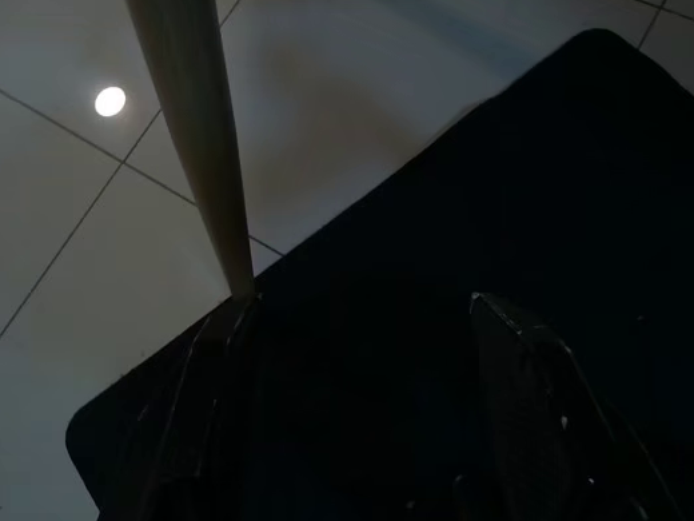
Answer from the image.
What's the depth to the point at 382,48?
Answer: Looks like 77.9 cm.
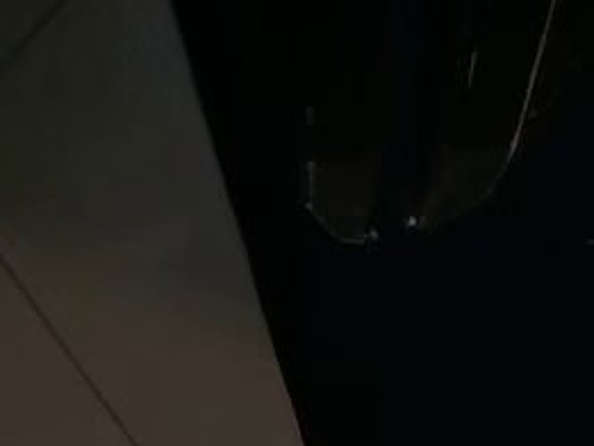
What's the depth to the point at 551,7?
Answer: Looks like 6.9 cm.
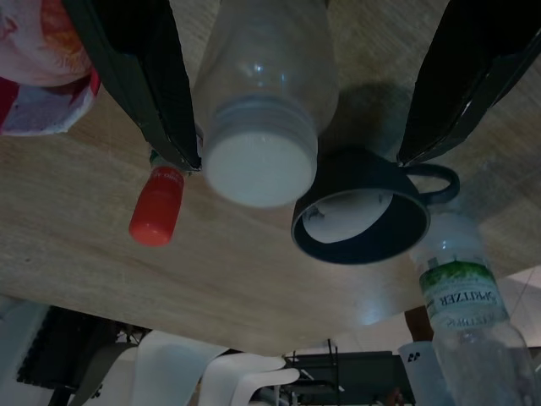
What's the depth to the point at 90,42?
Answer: Looks like 6.2 cm.
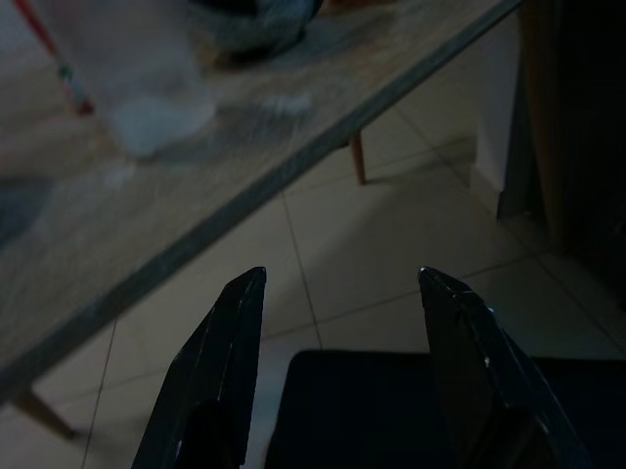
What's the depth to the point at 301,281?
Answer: Looks like 108.1 cm.
